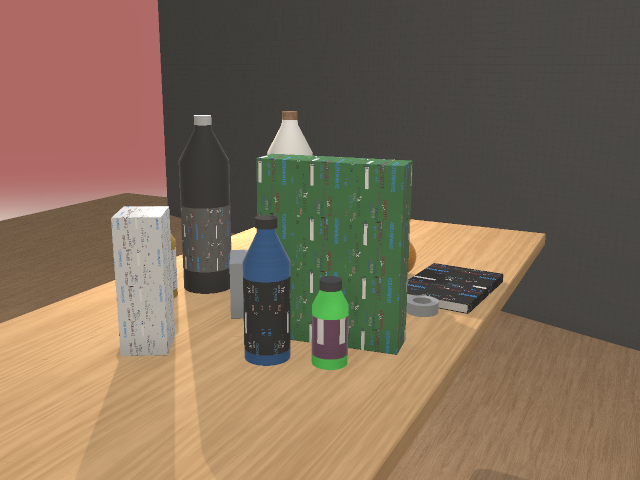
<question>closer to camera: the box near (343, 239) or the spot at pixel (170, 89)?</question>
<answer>the box near (343, 239)</answer>
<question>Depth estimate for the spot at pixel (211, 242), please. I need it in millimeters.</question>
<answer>approx. 1177 millimetres</answer>
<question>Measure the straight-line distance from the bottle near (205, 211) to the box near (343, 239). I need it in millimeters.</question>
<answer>approx. 330 millimetres</answer>
